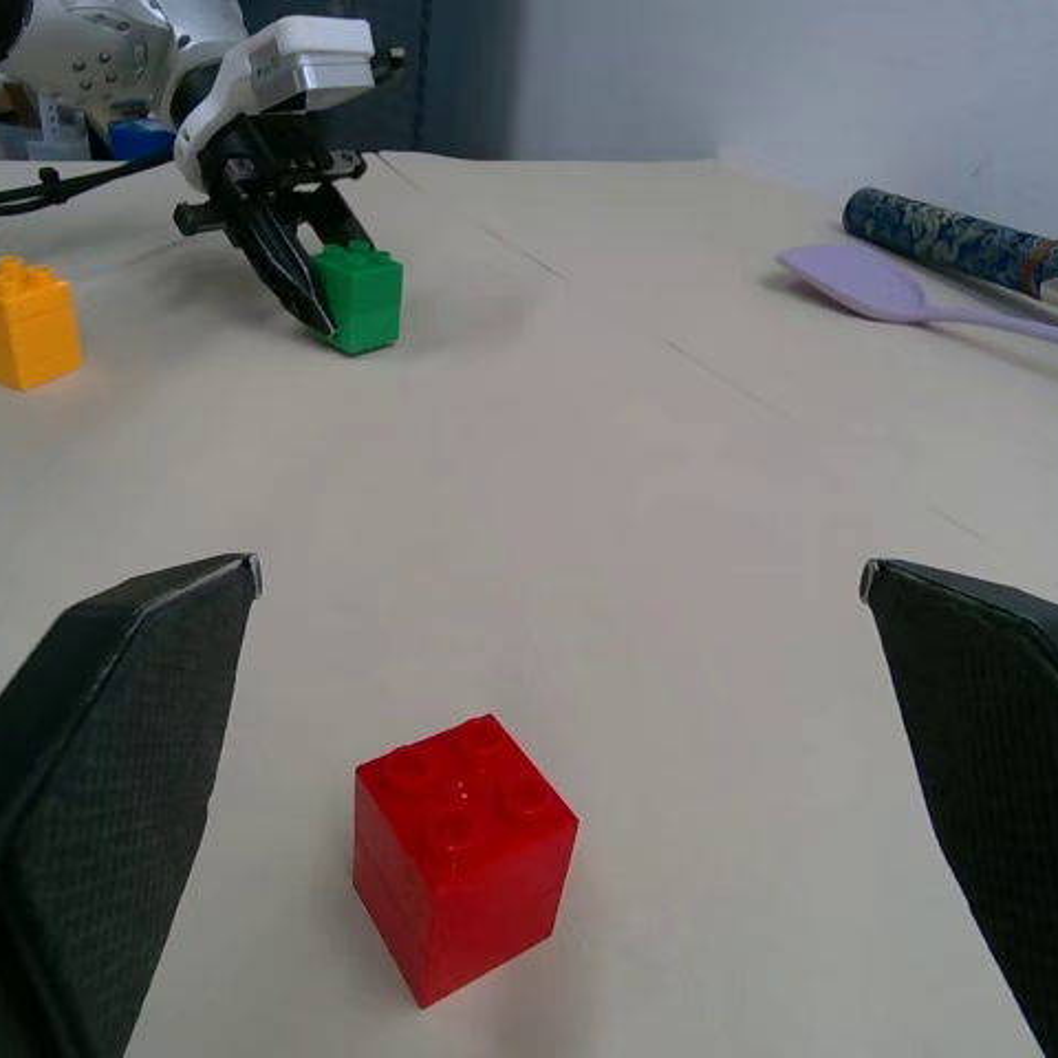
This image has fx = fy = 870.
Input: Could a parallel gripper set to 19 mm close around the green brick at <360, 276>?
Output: no
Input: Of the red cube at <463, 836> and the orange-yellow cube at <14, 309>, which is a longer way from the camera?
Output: That would be the orange-yellow cube.
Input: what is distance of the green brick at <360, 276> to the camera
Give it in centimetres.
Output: Approximately 37.5 cm.
